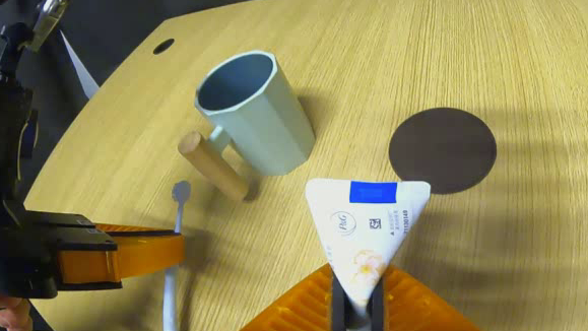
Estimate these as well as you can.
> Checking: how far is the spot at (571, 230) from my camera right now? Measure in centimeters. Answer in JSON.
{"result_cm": 14.7}
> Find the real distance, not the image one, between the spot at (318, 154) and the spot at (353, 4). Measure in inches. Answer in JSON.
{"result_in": 11.6}
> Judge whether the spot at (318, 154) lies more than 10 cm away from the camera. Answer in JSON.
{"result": true}
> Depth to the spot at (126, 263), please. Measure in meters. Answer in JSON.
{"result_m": 0.174}
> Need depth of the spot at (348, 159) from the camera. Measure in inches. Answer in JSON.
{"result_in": 9.7}
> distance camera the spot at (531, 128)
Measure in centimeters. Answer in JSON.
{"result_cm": 19.9}
